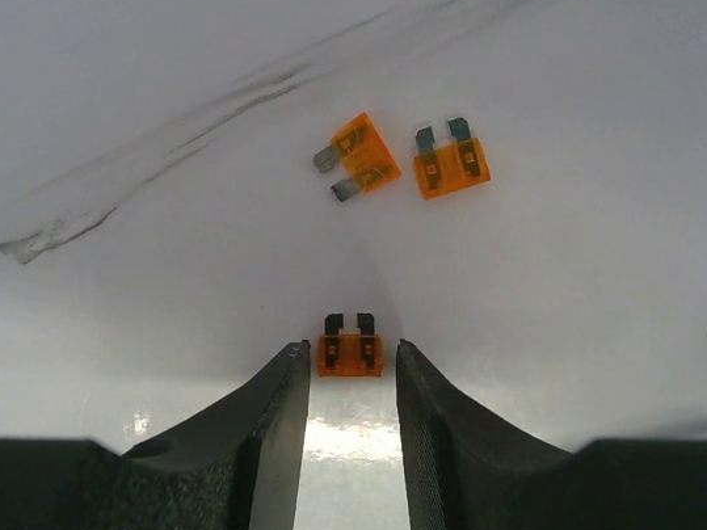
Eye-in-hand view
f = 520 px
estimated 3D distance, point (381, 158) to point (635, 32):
7.3 cm.
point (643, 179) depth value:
14.3 cm.
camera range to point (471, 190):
14.2 cm.
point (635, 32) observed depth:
13.5 cm.
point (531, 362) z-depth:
15.3 cm.
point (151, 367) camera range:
15.2 cm.
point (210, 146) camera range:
13.9 cm.
